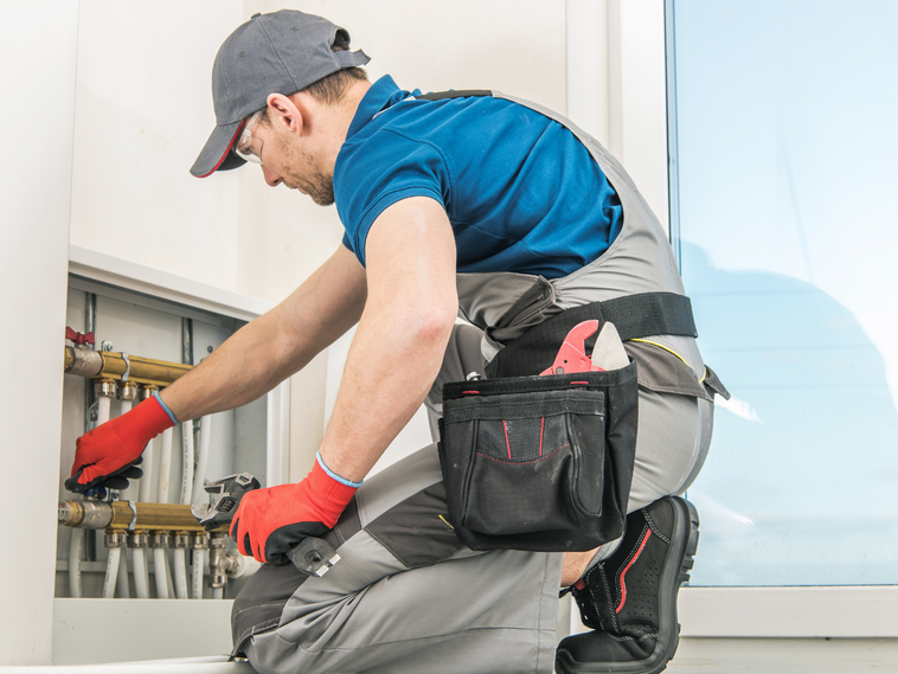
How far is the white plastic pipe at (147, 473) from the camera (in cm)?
143.0
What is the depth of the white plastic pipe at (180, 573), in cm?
145.7
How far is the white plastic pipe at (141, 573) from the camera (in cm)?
138.4
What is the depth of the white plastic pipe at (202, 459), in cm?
152.6
